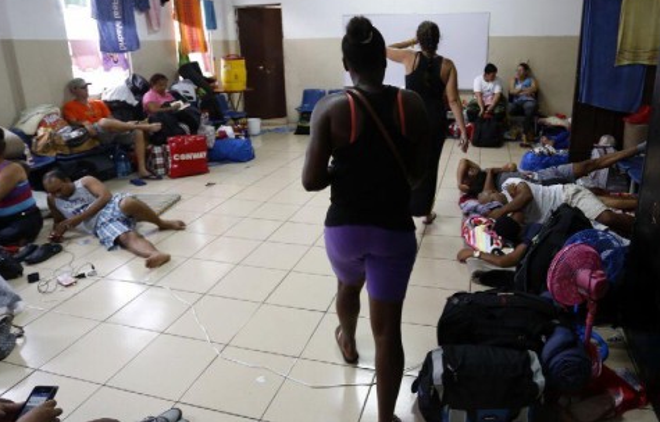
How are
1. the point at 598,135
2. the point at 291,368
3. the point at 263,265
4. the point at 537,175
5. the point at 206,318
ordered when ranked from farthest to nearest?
the point at 598,135
the point at 537,175
the point at 263,265
the point at 206,318
the point at 291,368

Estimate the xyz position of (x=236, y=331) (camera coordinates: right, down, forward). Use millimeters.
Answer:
(-483, 624, 2619)

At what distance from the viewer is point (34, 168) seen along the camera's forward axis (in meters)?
4.79

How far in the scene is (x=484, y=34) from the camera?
24.8 ft

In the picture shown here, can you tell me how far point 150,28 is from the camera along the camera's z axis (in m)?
6.97

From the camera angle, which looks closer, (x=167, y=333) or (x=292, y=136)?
(x=167, y=333)

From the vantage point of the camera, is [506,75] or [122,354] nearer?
[122,354]

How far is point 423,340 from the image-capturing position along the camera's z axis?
8.09ft

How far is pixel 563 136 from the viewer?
6640 mm

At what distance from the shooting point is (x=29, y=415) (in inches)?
55.8

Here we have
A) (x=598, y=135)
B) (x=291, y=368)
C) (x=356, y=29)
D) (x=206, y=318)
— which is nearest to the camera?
(x=356, y=29)

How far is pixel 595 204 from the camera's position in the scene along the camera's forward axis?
3245 millimetres

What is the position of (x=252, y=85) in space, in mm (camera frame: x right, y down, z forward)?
(-1401, -2276, 8998)

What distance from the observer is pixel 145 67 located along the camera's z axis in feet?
22.7

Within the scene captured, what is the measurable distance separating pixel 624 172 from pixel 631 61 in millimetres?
1223

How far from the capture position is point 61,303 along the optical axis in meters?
3.00

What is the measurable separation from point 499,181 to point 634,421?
247 cm

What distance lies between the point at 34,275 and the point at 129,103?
3471 millimetres

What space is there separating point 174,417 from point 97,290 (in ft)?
4.77

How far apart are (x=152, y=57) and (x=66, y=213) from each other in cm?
385

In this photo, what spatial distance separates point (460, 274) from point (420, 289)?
340mm

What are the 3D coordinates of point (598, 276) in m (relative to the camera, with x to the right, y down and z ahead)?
(1.02, 0.25, 1.87)

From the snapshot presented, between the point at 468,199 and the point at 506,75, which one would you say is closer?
the point at 468,199
